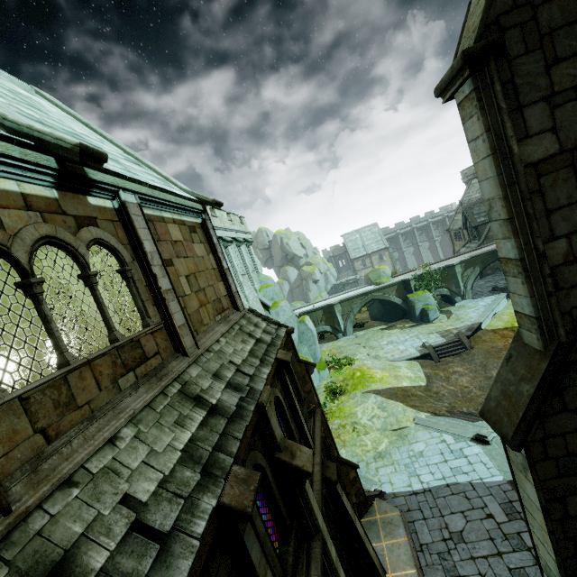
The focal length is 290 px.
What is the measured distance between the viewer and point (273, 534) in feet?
20.1

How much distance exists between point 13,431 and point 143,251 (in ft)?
12.6

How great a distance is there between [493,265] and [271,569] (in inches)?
1830

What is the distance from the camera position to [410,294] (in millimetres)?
33969

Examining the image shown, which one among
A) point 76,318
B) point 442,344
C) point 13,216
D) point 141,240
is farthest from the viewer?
point 442,344

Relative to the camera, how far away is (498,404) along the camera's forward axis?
5.80 meters

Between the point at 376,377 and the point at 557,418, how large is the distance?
18.9 m

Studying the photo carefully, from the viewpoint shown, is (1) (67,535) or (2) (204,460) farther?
(2) (204,460)

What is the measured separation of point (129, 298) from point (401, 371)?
23.2m

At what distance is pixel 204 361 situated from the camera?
21.7ft

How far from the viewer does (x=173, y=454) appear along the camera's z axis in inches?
165

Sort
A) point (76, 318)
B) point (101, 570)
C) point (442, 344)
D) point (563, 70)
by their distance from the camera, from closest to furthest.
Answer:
point (101, 570) → point (563, 70) → point (76, 318) → point (442, 344)

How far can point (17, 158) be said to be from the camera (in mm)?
3963

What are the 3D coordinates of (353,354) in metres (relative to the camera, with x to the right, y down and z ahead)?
(6.65, 6.74, 29.36)

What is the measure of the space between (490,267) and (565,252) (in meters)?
42.9

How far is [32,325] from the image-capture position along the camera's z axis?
3.89 meters

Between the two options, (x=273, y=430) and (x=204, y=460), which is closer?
(x=204, y=460)

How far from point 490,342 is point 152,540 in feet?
94.8

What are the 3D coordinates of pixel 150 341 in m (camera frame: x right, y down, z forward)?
(-2.72, 1.04, 5.67)

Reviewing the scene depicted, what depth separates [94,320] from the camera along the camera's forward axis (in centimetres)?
486

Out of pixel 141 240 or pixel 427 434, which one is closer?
pixel 141 240

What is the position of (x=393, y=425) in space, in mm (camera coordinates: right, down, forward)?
(6536, 8500, 17953)

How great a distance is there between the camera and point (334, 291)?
66.4 m
